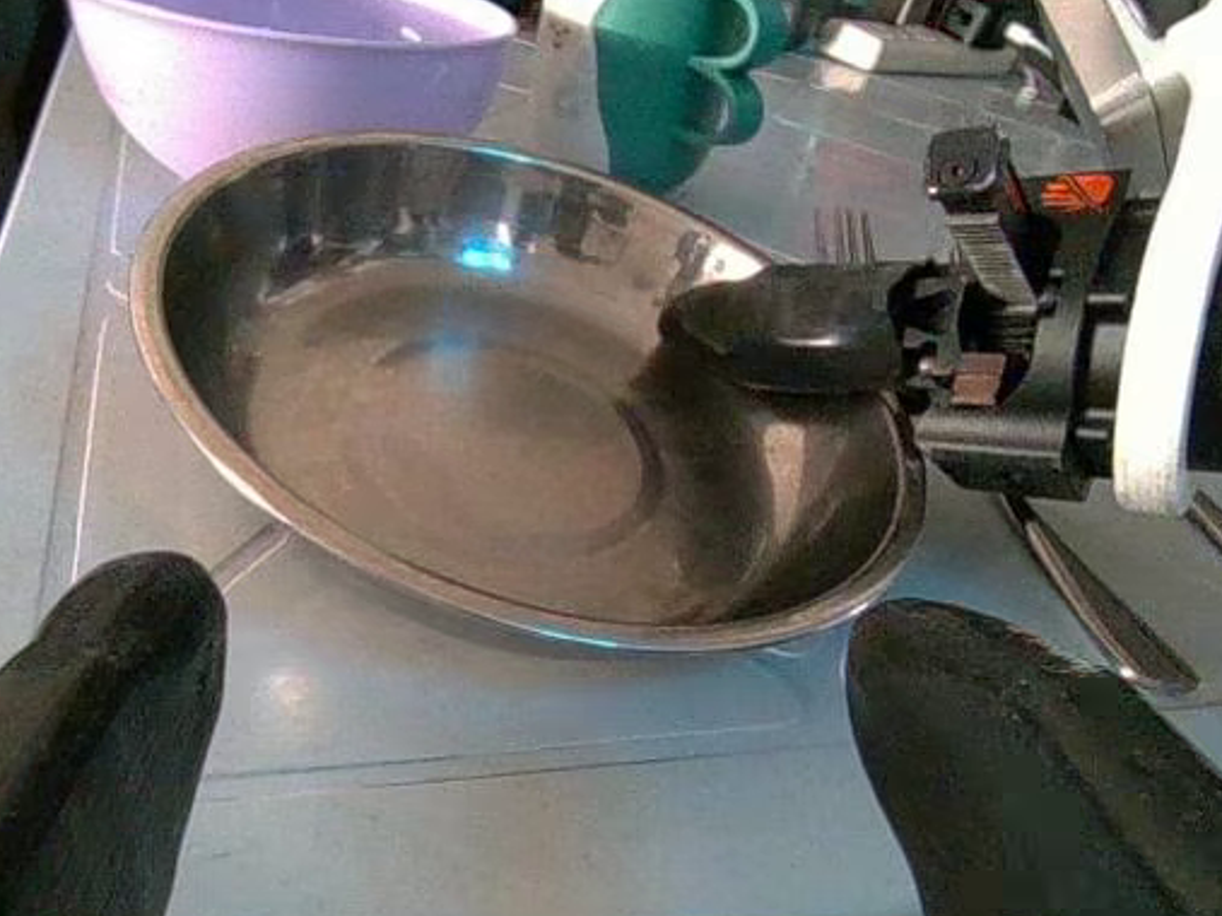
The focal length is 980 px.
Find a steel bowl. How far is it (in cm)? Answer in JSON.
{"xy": [401, 333], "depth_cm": 24.7}
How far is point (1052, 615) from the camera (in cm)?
20.7
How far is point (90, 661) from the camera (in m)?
0.073
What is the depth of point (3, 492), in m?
0.185
